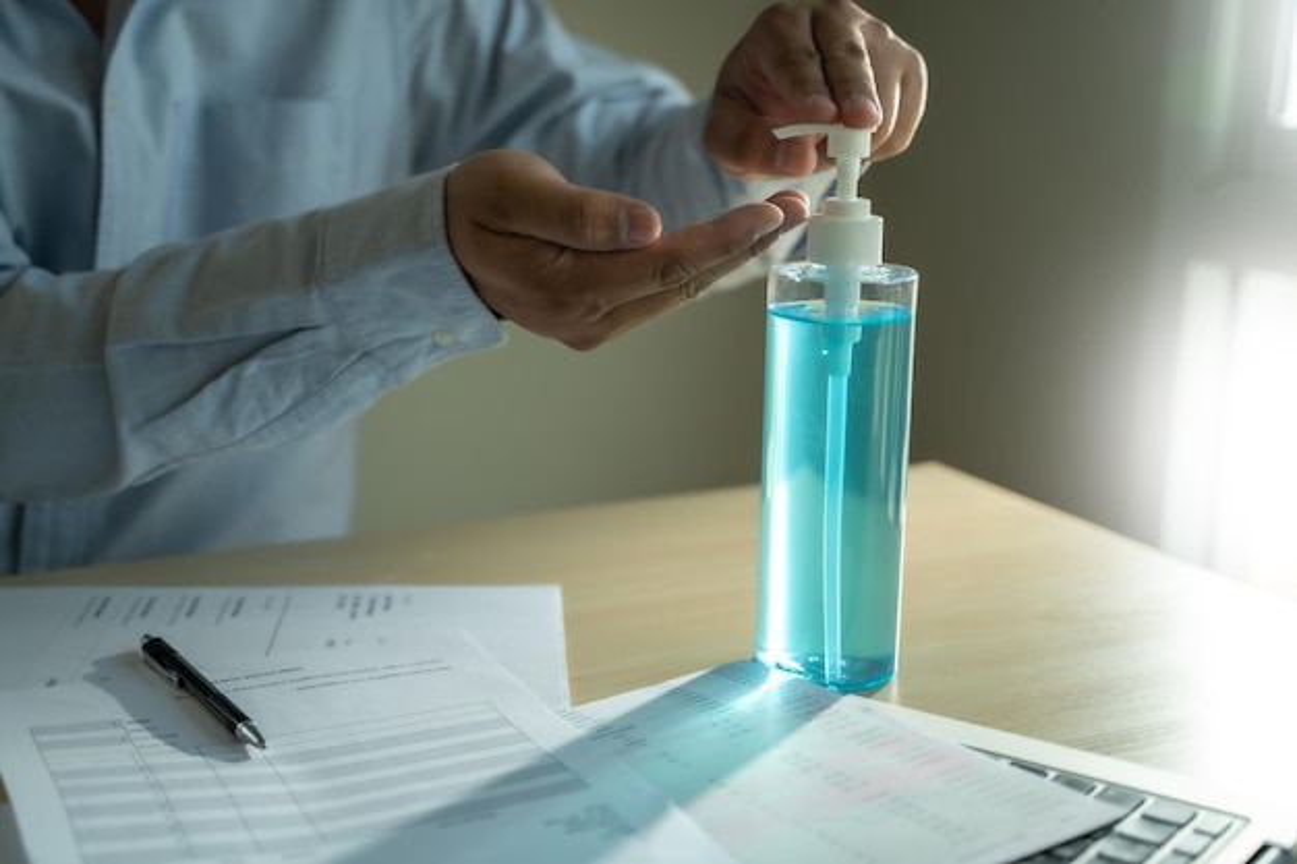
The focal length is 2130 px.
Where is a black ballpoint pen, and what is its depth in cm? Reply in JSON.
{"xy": [199, 688], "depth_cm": 92.1}
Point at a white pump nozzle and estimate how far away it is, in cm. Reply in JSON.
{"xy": [846, 208], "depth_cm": 91.1}
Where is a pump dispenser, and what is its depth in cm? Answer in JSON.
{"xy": [836, 440], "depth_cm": 93.1}
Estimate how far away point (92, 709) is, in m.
0.912
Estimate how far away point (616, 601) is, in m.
1.107
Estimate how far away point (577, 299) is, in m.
0.948
